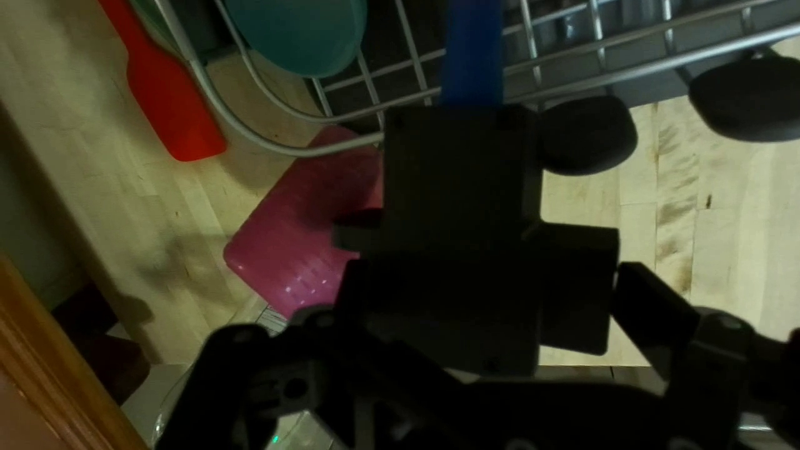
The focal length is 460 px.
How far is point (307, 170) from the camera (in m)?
0.221
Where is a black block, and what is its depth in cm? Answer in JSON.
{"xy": [458, 182], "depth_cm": 14.6}
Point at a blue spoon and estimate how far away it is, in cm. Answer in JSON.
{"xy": [472, 52], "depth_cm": 16.6}
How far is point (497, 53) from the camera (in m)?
0.167
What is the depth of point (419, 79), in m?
0.264
